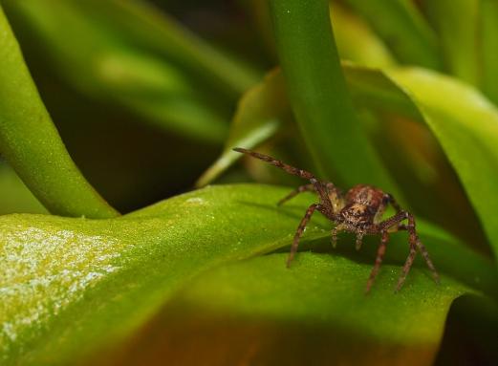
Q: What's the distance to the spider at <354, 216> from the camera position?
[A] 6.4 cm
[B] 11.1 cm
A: A
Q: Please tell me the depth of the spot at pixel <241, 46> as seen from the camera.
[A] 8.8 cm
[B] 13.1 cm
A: A
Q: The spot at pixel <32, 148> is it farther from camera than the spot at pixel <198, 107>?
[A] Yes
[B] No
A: B
